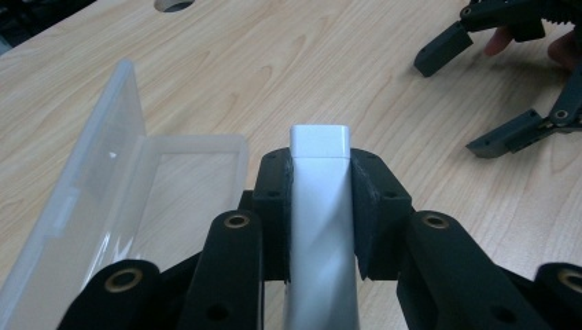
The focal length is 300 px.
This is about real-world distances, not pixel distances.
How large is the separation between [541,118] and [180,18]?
329 millimetres

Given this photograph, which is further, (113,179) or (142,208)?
(142,208)

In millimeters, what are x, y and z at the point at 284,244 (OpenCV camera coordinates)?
(-2, 19, 71)

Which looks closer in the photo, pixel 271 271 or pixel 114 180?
pixel 271 271

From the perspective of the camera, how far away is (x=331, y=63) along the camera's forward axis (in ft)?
0.857

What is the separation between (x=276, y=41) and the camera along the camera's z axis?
28.4 cm

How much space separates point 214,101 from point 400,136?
0.151 meters

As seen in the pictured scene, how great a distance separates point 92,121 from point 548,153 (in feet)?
0.882

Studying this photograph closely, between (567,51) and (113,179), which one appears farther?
(567,51)

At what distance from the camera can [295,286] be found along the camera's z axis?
0.246ft

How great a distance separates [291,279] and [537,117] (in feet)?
0.567

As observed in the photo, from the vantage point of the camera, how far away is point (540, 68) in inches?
9.28

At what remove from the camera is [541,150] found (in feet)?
0.654

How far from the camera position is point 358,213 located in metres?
0.078

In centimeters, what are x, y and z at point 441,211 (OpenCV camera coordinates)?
(9.3, 2.8, 18.4)

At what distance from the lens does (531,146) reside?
0.662 ft

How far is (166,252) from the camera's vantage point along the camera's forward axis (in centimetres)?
18.6
